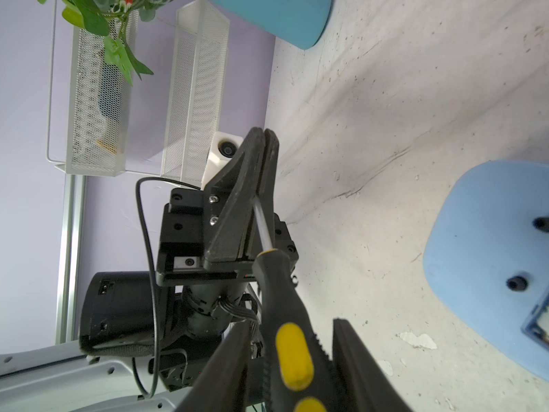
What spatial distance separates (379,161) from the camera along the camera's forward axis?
245 mm

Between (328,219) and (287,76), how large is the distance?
335 millimetres

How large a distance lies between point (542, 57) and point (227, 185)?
8.60 inches

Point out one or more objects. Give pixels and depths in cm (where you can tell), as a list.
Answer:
- screwdriver (284, 296)
- alarm (490, 256): 11.9 cm
- desk (426, 106): 19.9 cm

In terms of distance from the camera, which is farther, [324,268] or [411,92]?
[324,268]

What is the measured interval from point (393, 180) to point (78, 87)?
0.486 metres

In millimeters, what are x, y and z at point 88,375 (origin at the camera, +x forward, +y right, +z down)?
(237, -178, 152)

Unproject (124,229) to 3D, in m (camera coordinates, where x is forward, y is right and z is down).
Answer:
(0.580, -0.358, 0.053)

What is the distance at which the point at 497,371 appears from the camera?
143mm

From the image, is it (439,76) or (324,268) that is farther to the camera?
(324,268)

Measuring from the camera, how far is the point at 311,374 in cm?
7.0

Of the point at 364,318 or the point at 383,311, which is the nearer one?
the point at 383,311

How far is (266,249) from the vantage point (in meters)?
0.121

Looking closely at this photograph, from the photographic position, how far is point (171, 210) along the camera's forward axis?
0.179m

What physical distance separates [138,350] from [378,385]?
0.726 ft

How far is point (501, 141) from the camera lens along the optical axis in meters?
0.147

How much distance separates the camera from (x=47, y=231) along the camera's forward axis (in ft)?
1.735

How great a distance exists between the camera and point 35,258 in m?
0.531
